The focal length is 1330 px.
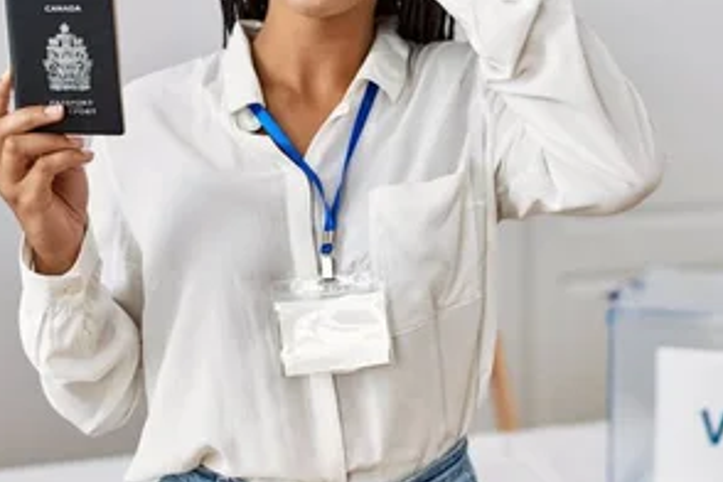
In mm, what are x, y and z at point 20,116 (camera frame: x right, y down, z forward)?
(-267, -98, 1060)

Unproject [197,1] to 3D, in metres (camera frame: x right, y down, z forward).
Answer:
(-0.30, -0.44, 2.46)

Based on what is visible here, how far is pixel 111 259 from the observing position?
1.18 meters

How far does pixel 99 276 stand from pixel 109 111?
0.57 feet

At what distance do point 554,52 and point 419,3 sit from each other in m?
0.26

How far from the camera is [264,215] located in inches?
45.4

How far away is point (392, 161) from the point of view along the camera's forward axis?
1157mm

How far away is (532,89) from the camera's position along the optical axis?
3.50ft

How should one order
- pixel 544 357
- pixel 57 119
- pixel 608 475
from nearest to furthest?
pixel 57 119 → pixel 608 475 → pixel 544 357

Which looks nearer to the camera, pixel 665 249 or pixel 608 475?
pixel 608 475

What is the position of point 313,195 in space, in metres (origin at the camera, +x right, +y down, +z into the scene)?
(-0.04, -0.04, 1.15)

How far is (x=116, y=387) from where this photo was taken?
3.87ft

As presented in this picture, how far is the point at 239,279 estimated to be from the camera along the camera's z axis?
1.14 meters

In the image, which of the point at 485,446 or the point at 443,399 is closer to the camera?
the point at 443,399

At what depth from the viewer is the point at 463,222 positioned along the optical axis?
1.17m

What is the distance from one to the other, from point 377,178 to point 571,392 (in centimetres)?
181

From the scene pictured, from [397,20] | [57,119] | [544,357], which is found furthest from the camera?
[544,357]

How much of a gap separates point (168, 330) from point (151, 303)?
0.09 feet

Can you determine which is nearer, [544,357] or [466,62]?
[466,62]

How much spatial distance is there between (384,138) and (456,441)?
0.28m

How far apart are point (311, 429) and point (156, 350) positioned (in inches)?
6.1

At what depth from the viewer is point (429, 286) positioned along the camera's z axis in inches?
45.3

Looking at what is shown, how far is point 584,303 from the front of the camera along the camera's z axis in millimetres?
2851
